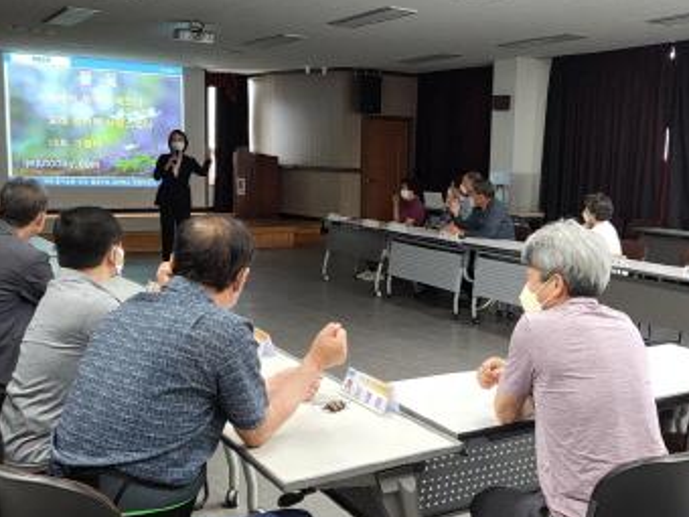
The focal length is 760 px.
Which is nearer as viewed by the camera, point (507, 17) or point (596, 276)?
point (596, 276)

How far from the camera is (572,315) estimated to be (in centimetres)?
174

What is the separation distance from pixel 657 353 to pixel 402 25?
18.6 ft

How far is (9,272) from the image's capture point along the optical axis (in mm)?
2925

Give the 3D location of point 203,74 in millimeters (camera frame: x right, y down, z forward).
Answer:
(-2197, -2940, 12417)

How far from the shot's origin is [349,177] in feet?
40.5

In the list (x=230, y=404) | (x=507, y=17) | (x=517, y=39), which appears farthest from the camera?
(x=517, y=39)

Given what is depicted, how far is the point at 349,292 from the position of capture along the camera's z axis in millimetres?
7610

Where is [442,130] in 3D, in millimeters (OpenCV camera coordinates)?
(1598, -2061, 12087)

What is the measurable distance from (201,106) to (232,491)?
10.1m

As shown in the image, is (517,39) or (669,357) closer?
(669,357)

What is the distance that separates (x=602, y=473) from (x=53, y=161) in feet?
34.6

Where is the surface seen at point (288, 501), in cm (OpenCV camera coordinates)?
(-13, 59, 188)

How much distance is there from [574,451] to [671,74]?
7.76 m

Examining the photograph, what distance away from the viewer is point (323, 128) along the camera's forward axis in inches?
493

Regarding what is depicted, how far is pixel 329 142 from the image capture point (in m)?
12.5

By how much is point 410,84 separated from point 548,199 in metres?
3.71

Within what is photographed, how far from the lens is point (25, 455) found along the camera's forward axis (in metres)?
2.21

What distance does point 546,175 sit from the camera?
995 centimetres

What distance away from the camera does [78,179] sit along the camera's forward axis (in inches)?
444

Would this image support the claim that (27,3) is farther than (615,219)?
No

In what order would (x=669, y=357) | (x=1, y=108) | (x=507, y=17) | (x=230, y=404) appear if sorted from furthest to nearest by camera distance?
(x=1, y=108) → (x=507, y=17) → (x=669, y=357) → (x=230, y=404)

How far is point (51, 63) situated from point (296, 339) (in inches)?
291
